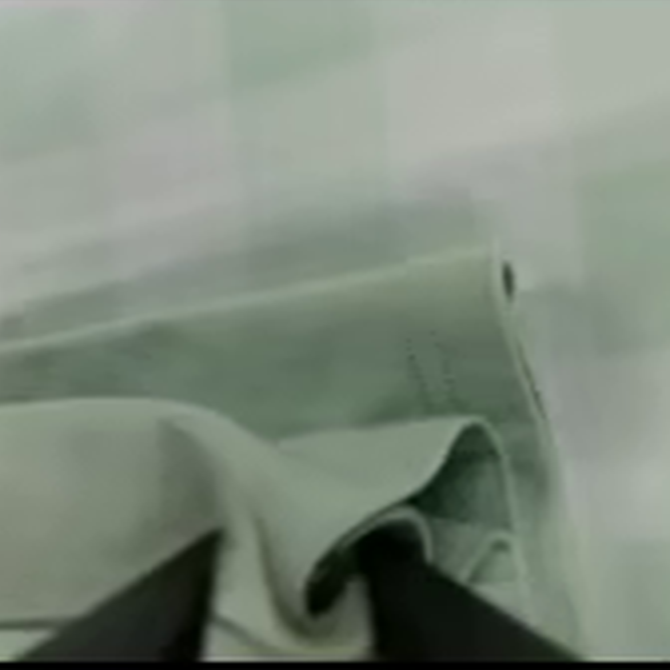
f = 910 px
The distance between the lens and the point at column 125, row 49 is 24.9 cm.
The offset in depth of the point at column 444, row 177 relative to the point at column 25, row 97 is -4.9 cm.
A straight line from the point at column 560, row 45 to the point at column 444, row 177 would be 3.7 cm long.
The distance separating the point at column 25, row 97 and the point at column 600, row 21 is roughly 15.6 cm.
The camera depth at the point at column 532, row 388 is 19.6 cm.
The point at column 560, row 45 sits 20.5 cm from the camera.
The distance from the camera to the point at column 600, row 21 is 20.2 cm.
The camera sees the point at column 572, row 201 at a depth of 20.2 cm.
